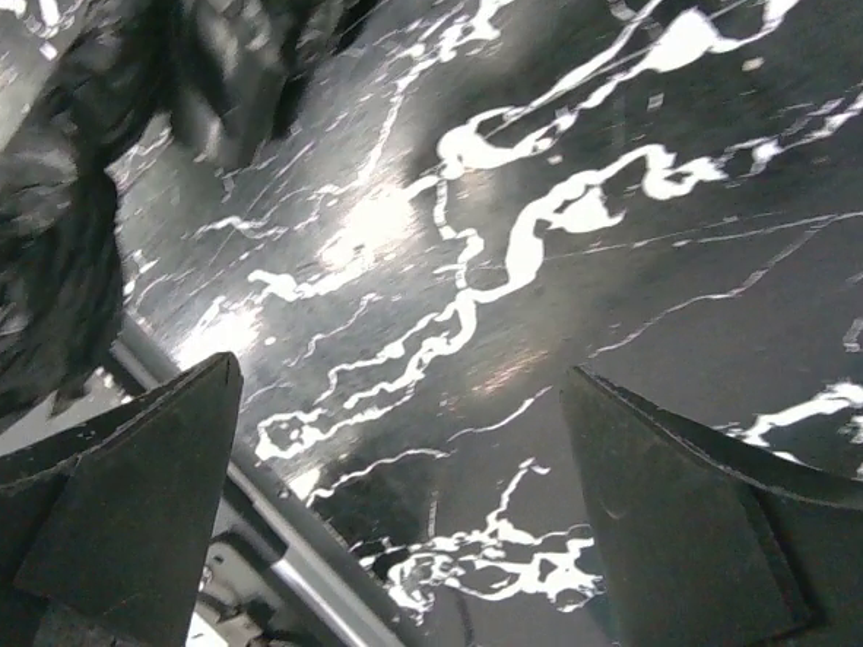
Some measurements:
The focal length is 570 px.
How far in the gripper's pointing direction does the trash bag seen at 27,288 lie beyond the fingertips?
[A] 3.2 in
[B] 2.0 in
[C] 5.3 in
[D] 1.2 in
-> [D]
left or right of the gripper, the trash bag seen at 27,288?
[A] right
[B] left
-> [B]
